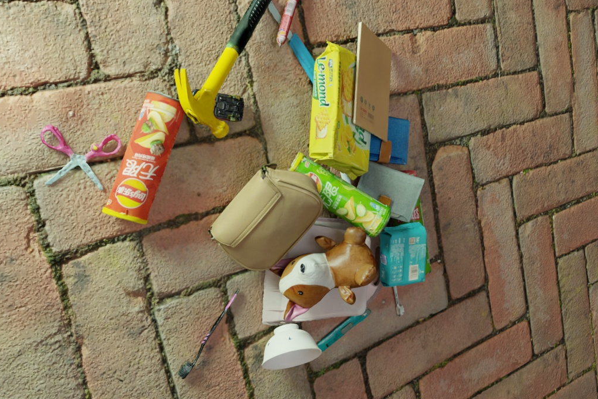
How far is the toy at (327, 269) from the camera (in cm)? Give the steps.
Opposite edges: (267, 270), (378, 271)
Physical size ≈ 20.7 cm
Apparent size = √((378 − 267)² + (271 − 270)²) = 111 px
Focal length ≈ 540 px
Depth = focal length × physical size ÷ apparent size = 540 × 20.7 ÷ 111 = 100.7 cm
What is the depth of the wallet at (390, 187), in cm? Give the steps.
Opposite edges: (358, 181), (417, 202)
Physical size ≈ 13.1 cm
Apparent size = √((417 − 358)² + (202 − 181)²) = 63 px
Depth = focal length × physical size ÷ apparent size = 540 × 13.1 ÷ 63 = 112.3 cm
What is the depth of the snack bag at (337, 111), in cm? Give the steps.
Opposite edges: (344, 48), (337, 169)
Physical size ≈ 24.0 cm
Apparent size = √((344 − 337)² + (169 − 48)²) = 121 px
Depth = focal length × physical size ÷ apparent size = 540 × 24.0 ÷ 121 = 107.1 cm
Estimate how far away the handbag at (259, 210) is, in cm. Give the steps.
Opposite edges: (309, 176), (233, 260)
Physical size ≈ 20.7 cm
Apparent size = √((309 − 233)² + (260 − 176)²) = 113 px
Depth = focal length × physical size ÷ apparent size = 540 × 20.7 ÷ 113 = 98.9 cm
